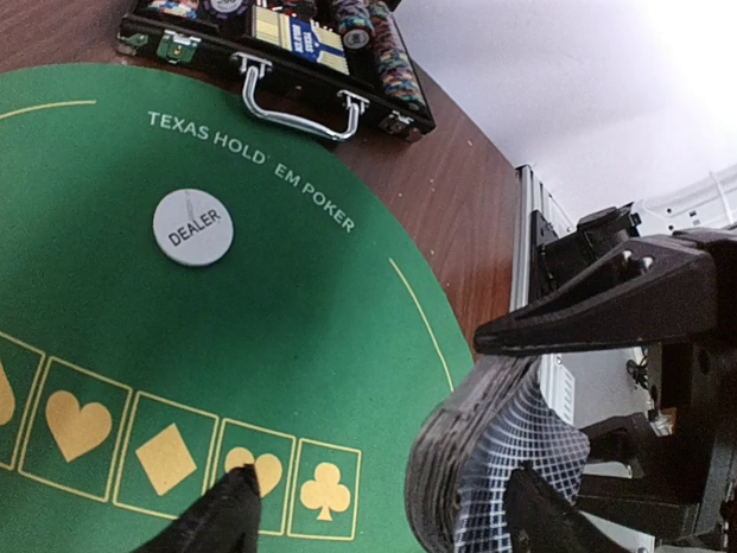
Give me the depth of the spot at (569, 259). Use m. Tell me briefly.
Measured from the camera, the spot at (569, 259) is 0.448 m away.

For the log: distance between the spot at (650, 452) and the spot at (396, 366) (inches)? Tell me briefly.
The distance from the spot at (650, 452) to the spot at (396, 366) is 7.0 in.

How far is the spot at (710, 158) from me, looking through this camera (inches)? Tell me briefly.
The depth of the spot at (710, 158) is 19.7 in.

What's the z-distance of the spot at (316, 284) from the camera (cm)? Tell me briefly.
The range from the camera to the spot at (316, 284) is 25.2 cm.

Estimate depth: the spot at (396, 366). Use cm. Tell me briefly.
The spot at (396, 366) has a depth from the camera of 27.0 cm.

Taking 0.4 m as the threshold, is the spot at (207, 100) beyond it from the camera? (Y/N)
N.

